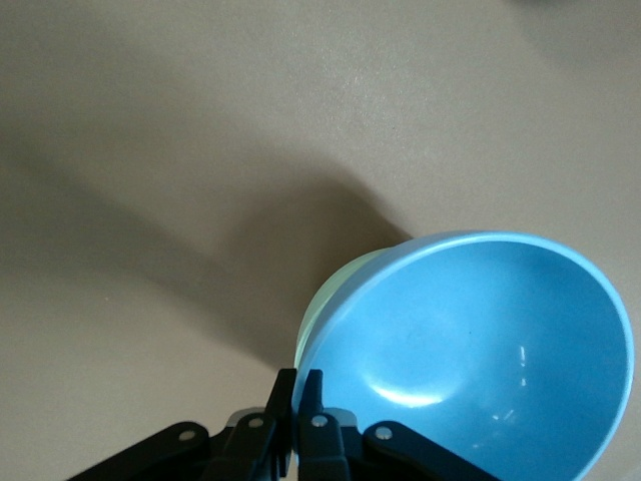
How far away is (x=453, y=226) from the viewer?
262 mm

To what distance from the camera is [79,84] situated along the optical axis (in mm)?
189

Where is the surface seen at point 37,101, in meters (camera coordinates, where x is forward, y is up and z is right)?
(0.188, 0.070, -0.140)

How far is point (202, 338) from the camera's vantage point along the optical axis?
0.26 metres

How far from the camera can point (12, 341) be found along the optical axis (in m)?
0.23

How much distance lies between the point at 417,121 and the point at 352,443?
0.18 meters

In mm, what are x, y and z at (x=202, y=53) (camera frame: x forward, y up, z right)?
(195, 97, -61)

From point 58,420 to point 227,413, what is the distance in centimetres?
11.0

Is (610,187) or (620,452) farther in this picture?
(620,452)

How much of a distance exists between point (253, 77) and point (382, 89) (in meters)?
0.07

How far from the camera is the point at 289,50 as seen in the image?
20.3cm

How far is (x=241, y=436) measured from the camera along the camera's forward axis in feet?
0.36

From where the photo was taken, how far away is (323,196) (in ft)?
0.77

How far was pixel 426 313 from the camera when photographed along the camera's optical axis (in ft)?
0.59

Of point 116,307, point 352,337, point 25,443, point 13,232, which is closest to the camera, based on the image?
point 352,337

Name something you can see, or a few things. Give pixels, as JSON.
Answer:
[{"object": "green bowl", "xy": [326, 301]}]

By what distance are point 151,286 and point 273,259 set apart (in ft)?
0.25

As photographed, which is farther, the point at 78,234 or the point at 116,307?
the point at 116,307
